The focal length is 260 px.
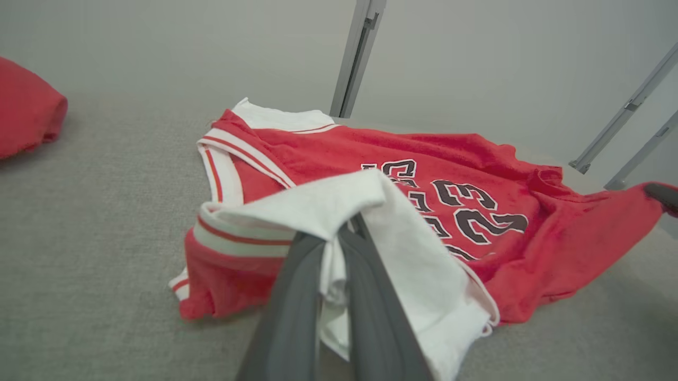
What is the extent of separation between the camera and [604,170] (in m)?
1.114

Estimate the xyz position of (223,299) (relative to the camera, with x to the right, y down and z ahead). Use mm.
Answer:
(-57, 58, 127)

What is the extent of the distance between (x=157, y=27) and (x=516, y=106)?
101.2 centimetres

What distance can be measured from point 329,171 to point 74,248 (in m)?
0.187

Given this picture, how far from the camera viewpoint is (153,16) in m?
0.501

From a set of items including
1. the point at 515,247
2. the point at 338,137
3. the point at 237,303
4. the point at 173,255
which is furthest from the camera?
the point at 338,137

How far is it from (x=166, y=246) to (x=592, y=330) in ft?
1.063

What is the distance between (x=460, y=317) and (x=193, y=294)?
130 mm

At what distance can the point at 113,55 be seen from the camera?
0.527m

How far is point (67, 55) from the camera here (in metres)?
0.504

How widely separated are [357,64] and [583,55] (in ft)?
2.377

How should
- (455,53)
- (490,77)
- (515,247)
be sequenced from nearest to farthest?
(515,247), (455,53), (490,77)

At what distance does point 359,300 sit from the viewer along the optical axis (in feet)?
0.207

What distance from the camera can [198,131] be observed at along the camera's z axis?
0.277 meters

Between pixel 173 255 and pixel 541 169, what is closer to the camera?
pixel 173 255

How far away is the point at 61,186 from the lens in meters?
0.177

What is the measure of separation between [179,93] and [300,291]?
69.5 cm

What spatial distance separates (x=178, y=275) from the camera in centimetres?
14.9

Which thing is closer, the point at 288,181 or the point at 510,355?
the point at 510,355

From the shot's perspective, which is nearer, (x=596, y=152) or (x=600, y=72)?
(x=600, y=72)

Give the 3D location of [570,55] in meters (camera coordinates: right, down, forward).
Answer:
(0.706, -0.390, 0.755)

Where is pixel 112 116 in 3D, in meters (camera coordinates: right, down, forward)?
(-0.240, -0.070, 0.265)

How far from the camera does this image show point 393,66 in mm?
674
